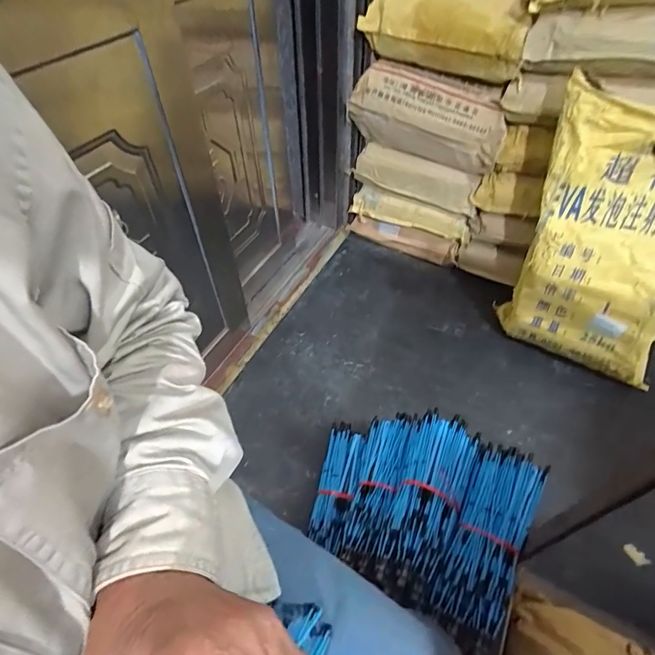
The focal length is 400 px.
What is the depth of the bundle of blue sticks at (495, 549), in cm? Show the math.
Opposite edges: (510, 448), (457, 640)
Actual size ≈ 33.4 cm
Size in the image = √((510 − 457)² + (640 − 448)²) = 199 px
Depth = focal length × actual size ÷ size in the image = 400 × 33.4 ÷ 199 = 67.1 cm
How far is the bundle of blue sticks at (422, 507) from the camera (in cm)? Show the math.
Opposite edges: (438, 415), (397, 567)
Actual size ≈ 29.1 cm
Size in the image = √((438 − 397)² + (567 − 415)²) = 157 px
Depth = focal length × actual size ÷ size in the image = 400 × 29.1 ÷ 157 = 74.1 cm
